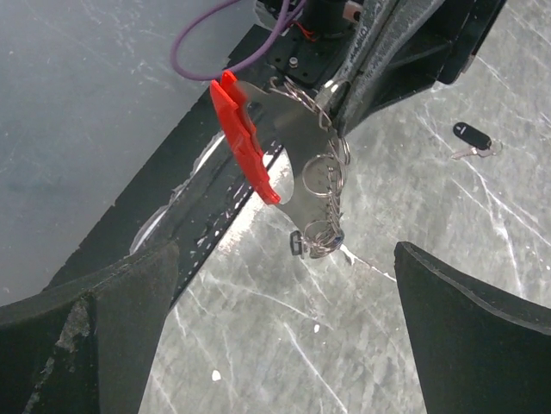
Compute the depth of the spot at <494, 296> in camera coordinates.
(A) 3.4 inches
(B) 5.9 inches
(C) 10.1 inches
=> (A) 3.4 inches
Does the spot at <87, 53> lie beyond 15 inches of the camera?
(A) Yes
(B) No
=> (A) Yes
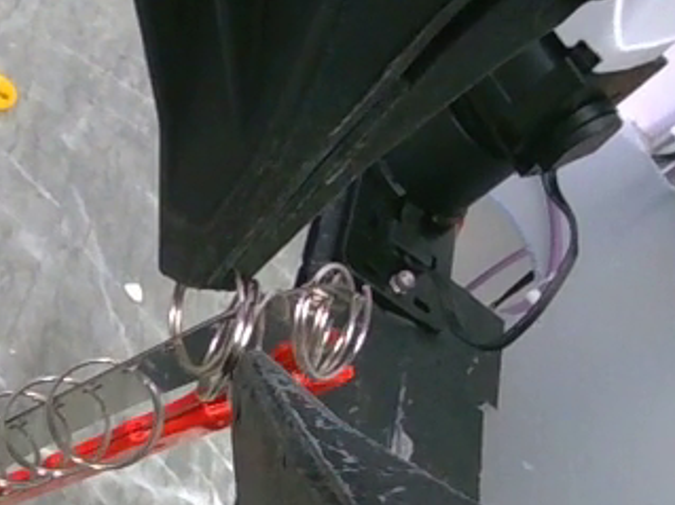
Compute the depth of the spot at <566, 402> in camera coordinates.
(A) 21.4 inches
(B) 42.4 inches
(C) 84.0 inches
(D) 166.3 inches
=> (A) 21.4 inches
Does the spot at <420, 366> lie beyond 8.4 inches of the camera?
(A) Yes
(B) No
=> (A) Yes
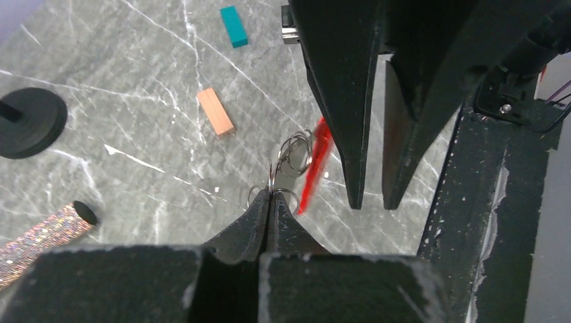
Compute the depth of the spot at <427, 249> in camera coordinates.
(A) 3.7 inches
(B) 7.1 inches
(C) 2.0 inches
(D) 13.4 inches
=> (D) 13.4 inches
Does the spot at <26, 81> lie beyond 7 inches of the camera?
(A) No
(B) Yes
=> (B) Yes
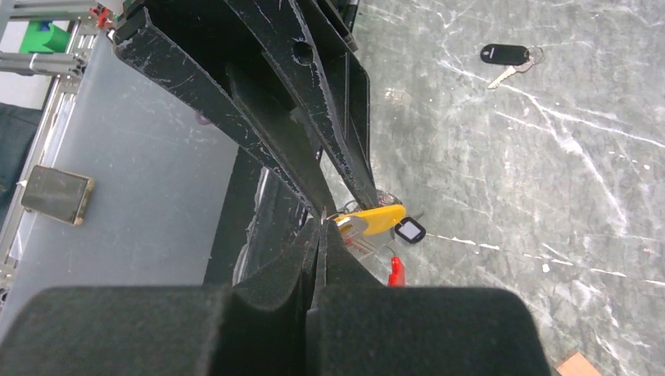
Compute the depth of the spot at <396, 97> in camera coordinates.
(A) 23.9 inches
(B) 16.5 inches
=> (B) 16.5 inches
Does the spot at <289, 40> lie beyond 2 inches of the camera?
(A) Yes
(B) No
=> (A) Yes
